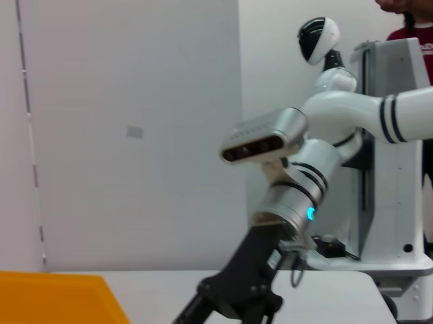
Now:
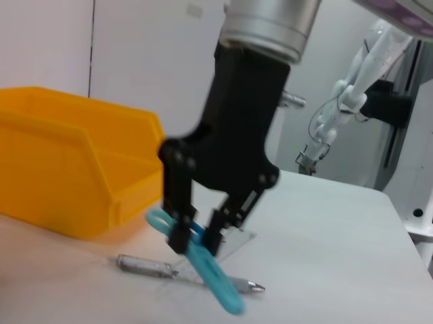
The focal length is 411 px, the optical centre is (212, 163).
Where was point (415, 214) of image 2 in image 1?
[405, 250]
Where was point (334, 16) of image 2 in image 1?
[278, 77]
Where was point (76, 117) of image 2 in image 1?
[19, 296]
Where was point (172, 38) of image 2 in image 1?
[117, 161]
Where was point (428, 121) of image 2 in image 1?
[392, 158]
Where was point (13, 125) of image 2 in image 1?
out of view
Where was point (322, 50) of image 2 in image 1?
[274, 109]
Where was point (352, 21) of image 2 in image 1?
[295, 78]
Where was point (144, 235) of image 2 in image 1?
out of view
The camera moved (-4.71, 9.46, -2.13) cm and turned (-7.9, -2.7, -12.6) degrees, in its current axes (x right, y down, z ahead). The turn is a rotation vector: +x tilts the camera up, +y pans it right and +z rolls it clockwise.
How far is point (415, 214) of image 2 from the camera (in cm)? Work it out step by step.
In image 1: (405, 250)
Lens distortion: small
Corrected for the turn = (405, 250) rotated by (7.9, 2.7, 12.6) degrees = (406, 235)
Parallax in y = 235 − 214 = 21 px
Pixels from centre = 235 − 163 = 72 px
Depth = (focal length × move down − pixels from centre × move ahead) ÷ parallax = (411 × 9.46 − 72 × (-2.13)) ÷ 21 = (3888.06 − (-153.36)) ÷ 21 = 4041.42 ÷ 21 = 192.4 cm
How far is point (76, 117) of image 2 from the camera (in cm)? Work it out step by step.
In image 1: (19, 296)
Lens distortion: small
Corrected for the turn = (19, 296) rotated by (7.9, 2.7, 12.6) degrees = (30, 194)
Parallax in y = 194 − 117 = 77 px
Pixels from centre = 194 − 163 = 31 px
Depth = (focal length × move down − pixels from centre × move ahead) ÷ parallax = (411 × 9.46 − 31 × (-2.13)) ÷ 77 = (3888.06 − (-66.03)) ÷ 77 = 3954.09 ÷ 77 = 51.4 cm
